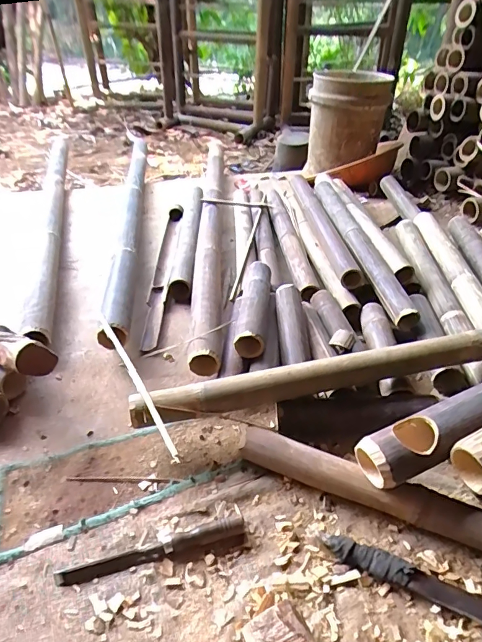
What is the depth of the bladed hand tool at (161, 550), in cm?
58.1
